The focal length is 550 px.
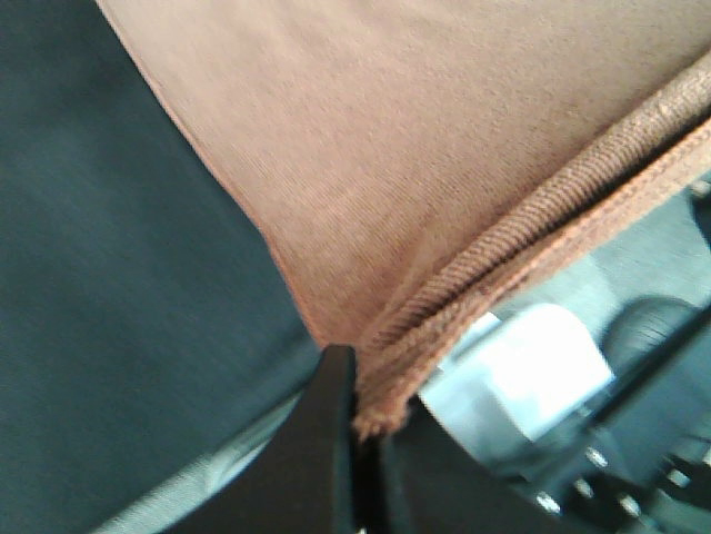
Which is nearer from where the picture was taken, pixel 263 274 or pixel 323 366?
pixel 323 366

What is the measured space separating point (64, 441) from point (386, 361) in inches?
10.67

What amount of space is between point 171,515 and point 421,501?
11.74 inches

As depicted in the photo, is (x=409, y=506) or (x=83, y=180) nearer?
(x=409, y=506)

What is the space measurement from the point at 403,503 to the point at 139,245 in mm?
296

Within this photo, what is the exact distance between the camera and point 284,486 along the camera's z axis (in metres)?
0.068

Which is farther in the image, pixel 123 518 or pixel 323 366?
pixel 123 518

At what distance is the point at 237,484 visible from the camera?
2.72 inches

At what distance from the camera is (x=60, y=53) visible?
32.7 cm

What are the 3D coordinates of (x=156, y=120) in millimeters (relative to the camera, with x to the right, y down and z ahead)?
(-121, -75, 340)

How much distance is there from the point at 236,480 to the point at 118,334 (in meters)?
0.276

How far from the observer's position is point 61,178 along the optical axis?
0.319 metres

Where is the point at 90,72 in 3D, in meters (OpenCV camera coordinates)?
(-0.157, -0.101, 0.331)

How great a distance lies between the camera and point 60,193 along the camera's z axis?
1.042 ft

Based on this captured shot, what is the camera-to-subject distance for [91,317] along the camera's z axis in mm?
315

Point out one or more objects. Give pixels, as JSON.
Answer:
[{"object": "towel", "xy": [422, 179]}]

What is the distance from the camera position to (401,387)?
94 millimetres

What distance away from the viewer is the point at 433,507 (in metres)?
0.063
